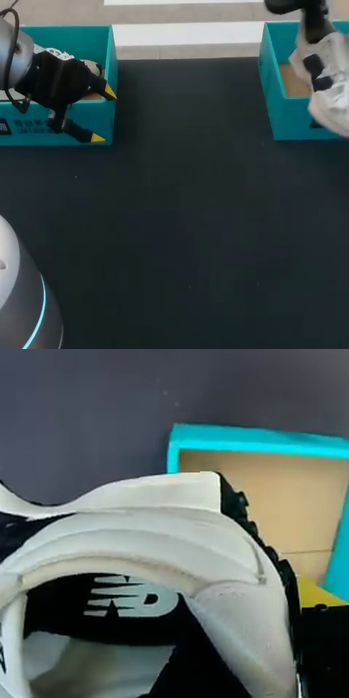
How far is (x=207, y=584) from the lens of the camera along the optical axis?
77mm

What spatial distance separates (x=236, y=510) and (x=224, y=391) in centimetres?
26.2

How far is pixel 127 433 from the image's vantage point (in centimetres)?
35.9

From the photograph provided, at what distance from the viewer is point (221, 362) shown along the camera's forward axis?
0.31m

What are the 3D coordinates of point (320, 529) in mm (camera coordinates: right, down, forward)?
(251, 15, 418)

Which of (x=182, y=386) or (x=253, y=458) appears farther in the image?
(x=253, y=458)

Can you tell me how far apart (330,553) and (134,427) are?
40.8 centimetres

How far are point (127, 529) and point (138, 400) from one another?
0.30m

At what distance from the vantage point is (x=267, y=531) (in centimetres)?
42.2

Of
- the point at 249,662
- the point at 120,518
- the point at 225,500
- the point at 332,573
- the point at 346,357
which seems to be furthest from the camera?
the point at 332,573

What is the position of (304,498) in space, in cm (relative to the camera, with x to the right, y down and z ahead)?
(20.6, -3.8, 39.3)

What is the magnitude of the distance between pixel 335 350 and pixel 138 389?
0.30m

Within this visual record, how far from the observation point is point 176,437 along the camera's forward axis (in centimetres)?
24.6

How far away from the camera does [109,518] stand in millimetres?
98

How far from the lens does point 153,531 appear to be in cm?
9.0

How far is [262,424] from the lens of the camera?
0.34 metres

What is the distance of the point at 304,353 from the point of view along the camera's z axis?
0.952 feet

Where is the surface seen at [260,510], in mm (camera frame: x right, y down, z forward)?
(134, -20, 404)

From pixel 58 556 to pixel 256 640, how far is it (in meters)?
0.07

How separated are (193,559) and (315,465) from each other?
366mm

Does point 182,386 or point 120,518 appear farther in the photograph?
point 182,386

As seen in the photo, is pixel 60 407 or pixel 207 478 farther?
pixel 60 407

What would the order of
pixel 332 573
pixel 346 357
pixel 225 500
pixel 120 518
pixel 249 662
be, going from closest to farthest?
1. pixel 249 662
2. pixel 120 518
3. pixel 225 500
4. pixel 346 357
5. pixel 332 573
